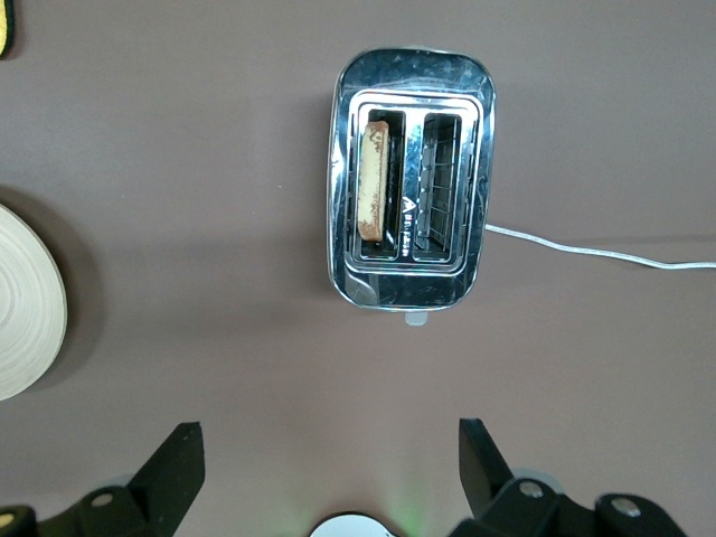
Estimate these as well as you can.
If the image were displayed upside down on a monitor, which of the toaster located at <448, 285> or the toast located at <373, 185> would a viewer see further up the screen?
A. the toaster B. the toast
A.
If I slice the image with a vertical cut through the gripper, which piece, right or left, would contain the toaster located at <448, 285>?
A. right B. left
A.
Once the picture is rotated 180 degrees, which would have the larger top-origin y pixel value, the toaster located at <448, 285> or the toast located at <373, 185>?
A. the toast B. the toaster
A.
